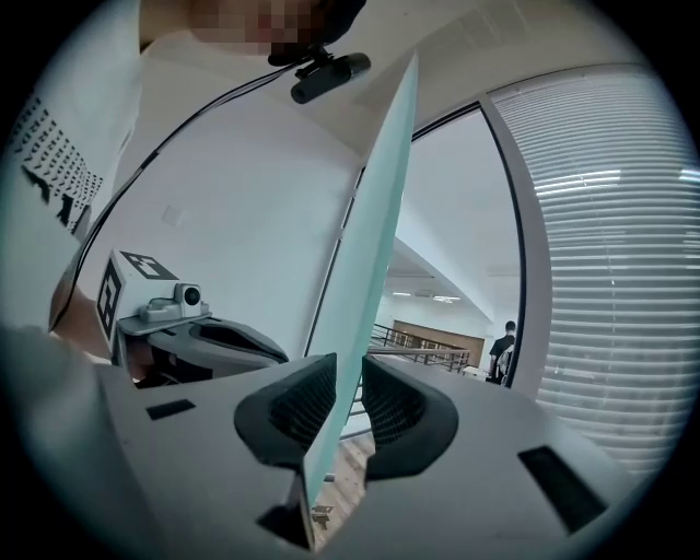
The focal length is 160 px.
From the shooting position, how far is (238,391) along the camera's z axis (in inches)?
2.23

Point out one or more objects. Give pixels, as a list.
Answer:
- glass door (378, 219)
